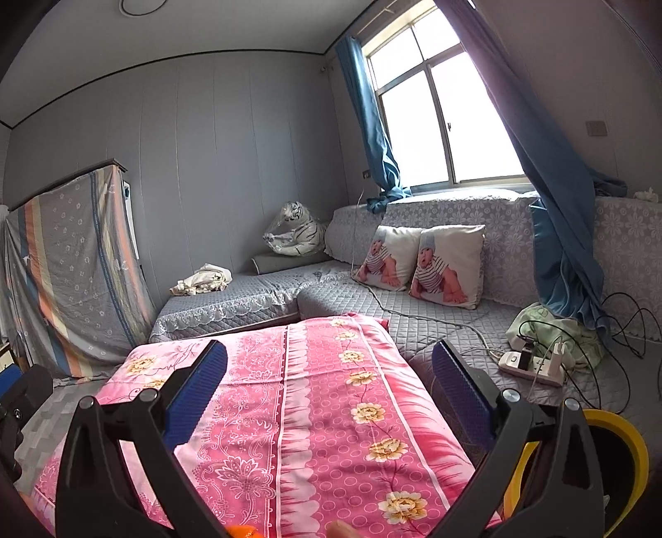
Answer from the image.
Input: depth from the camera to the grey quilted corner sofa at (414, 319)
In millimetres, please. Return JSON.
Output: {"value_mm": 937}
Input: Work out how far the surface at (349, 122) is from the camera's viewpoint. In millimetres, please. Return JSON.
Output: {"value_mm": 2425}
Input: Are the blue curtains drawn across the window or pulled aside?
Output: pulled aside
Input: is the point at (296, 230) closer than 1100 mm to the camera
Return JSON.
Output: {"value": false}
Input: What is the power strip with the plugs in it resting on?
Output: the grey quilted sofa
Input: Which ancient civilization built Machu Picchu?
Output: the Inca
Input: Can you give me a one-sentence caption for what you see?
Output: A grey-walled living room with a corner sofa, blue curtains and a pink floral cloth in the foreground.
